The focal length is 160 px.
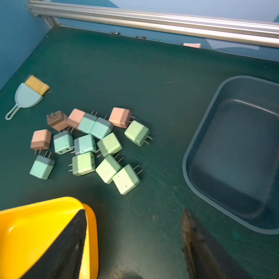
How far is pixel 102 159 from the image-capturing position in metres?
0.383

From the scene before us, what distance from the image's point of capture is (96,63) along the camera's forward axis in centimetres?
51.1

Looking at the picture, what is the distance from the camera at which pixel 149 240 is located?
1.006ft

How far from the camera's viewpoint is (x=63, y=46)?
58.0 cm

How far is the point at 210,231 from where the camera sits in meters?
0.297

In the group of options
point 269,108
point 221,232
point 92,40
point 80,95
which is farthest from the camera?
point 92,40

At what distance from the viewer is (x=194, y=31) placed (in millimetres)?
397

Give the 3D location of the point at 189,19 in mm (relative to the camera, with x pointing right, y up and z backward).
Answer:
(129, 288, -399)

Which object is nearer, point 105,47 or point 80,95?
point 80,95

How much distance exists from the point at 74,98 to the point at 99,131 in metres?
0.167

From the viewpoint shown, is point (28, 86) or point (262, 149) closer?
point (262, 149)

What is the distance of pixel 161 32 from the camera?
18.58 inches

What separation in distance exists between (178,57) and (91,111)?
29.7cm

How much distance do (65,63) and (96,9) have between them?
0.197 meters

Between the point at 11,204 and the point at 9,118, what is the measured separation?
262 mm

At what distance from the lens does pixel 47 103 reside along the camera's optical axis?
0.481 metres

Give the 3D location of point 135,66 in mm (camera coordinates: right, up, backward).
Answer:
(-15, 212, -476)
